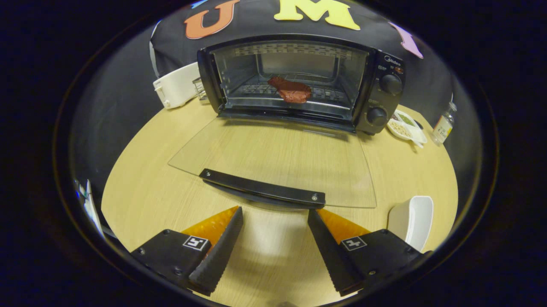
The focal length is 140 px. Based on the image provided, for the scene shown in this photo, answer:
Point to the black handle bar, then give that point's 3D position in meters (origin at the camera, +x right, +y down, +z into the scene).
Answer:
(263,192), at (-0.014, 0.041, 0.128)

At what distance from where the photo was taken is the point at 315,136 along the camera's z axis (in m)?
0.243

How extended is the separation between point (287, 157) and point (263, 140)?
6.0 centimetres

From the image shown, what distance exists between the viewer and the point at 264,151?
22.3 cm

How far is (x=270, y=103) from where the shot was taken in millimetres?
248

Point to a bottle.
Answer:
(444, 123)

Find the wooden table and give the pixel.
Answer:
[141, 192]

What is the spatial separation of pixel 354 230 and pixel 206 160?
23.6 cm

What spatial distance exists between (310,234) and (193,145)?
27.3cm

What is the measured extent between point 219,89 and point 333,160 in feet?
0.856

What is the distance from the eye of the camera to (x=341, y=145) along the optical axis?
22.6 centimetres

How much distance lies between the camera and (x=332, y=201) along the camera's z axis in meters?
0.155

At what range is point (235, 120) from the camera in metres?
0.289

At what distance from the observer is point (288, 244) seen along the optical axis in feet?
0.389

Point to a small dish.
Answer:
(403, 126)

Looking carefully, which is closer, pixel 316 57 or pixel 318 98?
pixel 318 98

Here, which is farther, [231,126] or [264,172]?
[231,126]

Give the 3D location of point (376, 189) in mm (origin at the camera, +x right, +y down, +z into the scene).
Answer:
(146, 58, 158)

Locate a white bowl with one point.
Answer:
[412, 221]

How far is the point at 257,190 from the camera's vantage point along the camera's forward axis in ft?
0.425

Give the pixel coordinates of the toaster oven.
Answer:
[299,81]

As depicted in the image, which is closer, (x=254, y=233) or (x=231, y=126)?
(x=254, y=233)

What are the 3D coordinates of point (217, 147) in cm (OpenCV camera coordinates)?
(-11.1, -1.7, 23.6)
